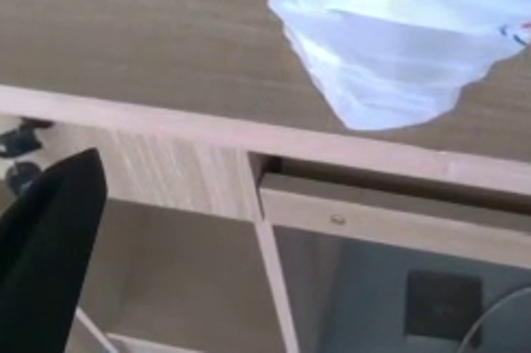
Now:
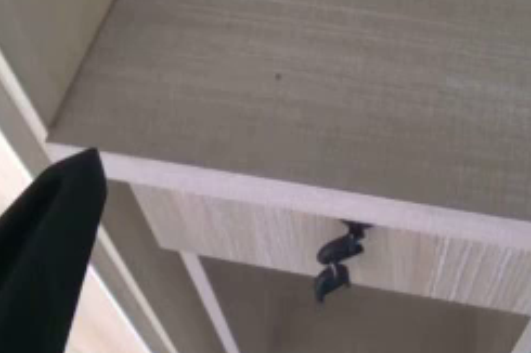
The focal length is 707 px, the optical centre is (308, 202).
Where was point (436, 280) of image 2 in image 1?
[137, 183]
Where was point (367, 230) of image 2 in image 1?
[50, 128]
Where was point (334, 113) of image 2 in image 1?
[0, 21]
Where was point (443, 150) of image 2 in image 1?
[83, 48]
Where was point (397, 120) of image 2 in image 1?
[52, 25]
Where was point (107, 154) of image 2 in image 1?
out of view
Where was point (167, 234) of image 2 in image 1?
out of view
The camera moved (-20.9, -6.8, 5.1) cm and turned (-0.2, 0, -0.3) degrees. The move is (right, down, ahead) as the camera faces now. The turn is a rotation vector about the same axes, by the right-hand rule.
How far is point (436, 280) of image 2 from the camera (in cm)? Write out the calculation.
Match in image 1: (137, 183)
Lens distortion: small
Corrected for the turn = (137, 183) rotated by (0.2, 0, 0.3) degrees = (137, 180)
Parallax in x = 137 − 436 = -299 px
Pixels from centre = 137 − 308 = -171 px
Depth = (focal length × move right − pixels from centre × move ahead) / parallax = (707 × (-20.9) − (-171) × 5.1) / (-299) = (-14776.3 − (-872.1)) / (-299) = -13904.2 / (-299) = 46.5 cm
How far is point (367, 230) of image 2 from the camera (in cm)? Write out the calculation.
Match in image 1: (50, 128)
Lens distortion: small
Corrected for the turn = (50, 128) rotated by (0.2, 0, 0.3) degrees = (50, 124)
Parallax in x = 50 − 367 = -317 px
Pixels from centre = 50 − 308 = -258 px
Depth = (focal length × move right − pixels from centre × move ahead) / parallax = (707 × (-20.9) − (-258) × 5.1) / (-317) = (-14776.3 − (-1315.8)) / (-317) = -13460.5 / (-317) = 42.5 cm
